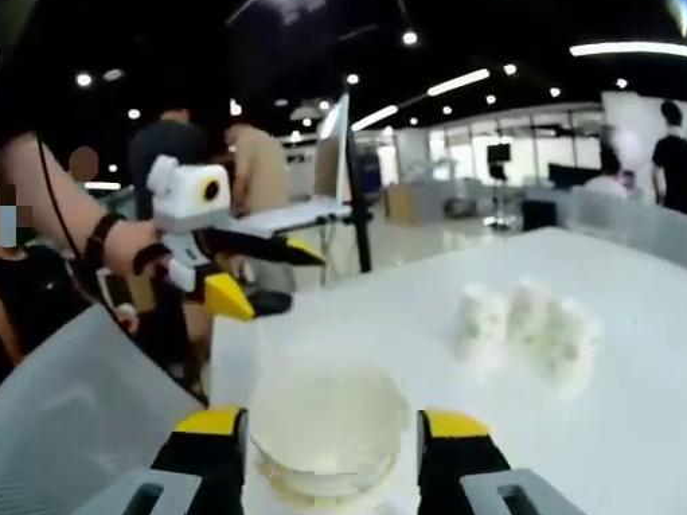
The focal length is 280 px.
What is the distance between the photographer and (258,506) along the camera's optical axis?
0.15 metres

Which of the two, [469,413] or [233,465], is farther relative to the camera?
[469,413]

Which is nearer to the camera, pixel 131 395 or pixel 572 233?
pixel 131 395

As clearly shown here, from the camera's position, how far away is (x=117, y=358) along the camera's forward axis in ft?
0.64

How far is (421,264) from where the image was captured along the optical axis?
2.237 ft

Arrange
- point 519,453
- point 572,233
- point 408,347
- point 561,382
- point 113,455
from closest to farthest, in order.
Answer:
point 113,455 < point 519,453 < point 561,382 < point 408,347 < point 572,233

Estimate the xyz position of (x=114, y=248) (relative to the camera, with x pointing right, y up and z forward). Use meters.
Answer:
(-0.280, 0.020, 0.269)

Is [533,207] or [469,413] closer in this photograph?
[469,413]

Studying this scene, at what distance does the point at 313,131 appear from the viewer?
570.6 centimetres

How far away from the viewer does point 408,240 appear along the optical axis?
14.352 ft

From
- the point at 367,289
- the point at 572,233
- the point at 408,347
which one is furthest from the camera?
the point at 572,233

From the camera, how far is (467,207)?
211.61 inches

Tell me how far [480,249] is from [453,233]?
406.7cm

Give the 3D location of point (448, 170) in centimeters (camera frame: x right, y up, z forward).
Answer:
(217.5, 184.5, 546.7)

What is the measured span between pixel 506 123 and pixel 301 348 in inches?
244.43

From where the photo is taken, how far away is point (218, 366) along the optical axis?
350 mm

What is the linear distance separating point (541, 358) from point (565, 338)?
0.06 meters

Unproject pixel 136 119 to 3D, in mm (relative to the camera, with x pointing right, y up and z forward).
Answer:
(-3081, 2227, 3114)

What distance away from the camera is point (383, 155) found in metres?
5.72

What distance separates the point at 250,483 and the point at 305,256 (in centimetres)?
23.7

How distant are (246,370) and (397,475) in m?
0.24

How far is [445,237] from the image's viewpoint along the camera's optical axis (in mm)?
4320

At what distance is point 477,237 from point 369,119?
3.38 metres
